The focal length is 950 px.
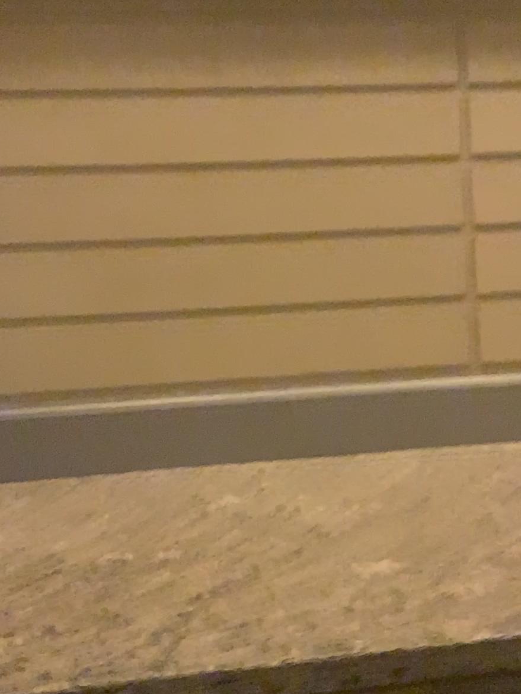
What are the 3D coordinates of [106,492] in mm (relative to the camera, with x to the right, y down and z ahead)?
(-520, 491, 3204)

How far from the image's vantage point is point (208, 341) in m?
3.93

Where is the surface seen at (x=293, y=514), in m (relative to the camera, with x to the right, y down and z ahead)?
(0.09, 0.47, 2.64)

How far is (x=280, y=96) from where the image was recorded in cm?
394

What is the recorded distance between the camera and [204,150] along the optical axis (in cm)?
390

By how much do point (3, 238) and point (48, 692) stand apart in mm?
2576

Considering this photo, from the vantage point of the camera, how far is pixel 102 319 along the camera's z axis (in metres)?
3.86

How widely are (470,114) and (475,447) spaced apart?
4.79 ft

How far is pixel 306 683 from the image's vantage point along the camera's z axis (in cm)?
156

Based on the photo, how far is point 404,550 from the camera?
7.08 ft

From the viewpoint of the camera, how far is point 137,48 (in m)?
3.85

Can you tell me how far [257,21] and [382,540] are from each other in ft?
8.13

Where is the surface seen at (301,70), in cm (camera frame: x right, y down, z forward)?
(17, -115, 396)

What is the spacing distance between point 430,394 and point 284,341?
662 millimetres

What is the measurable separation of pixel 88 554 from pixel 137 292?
5.64ft

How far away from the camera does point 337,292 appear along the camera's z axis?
400 cm

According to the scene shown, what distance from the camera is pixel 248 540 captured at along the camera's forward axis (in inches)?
93.1
